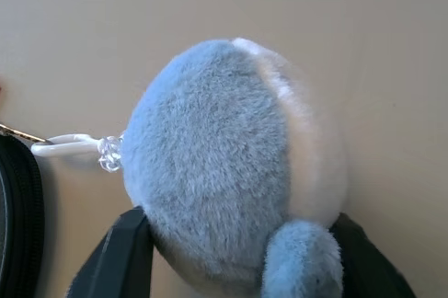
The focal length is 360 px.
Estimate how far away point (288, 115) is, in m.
0.086
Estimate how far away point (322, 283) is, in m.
0.068
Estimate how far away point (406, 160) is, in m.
0.164
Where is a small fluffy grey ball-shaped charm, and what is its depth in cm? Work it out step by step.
Location: (233, 204)
Edges: (193, 287), (318, 100)
Size in pixels = √((318 - 193)² + (287 - 100)²) = 225 px
Real size ≈ 5.7 cm
Distance = focal length · real size / size in pixels = 360 · 5.7 / 225 = 9.1 cm
